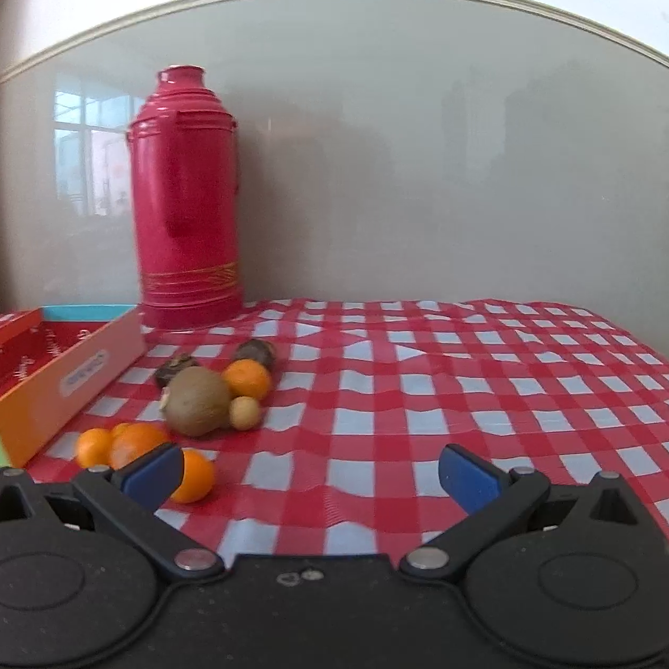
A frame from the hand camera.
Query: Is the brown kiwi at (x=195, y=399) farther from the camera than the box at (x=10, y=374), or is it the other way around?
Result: box
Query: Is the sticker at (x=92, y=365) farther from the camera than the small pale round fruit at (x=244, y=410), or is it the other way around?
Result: sticker
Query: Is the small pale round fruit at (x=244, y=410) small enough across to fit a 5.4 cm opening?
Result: Yes.
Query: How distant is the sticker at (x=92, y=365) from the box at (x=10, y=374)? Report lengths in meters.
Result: 0.159
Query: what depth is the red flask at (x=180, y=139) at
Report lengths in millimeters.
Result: 388
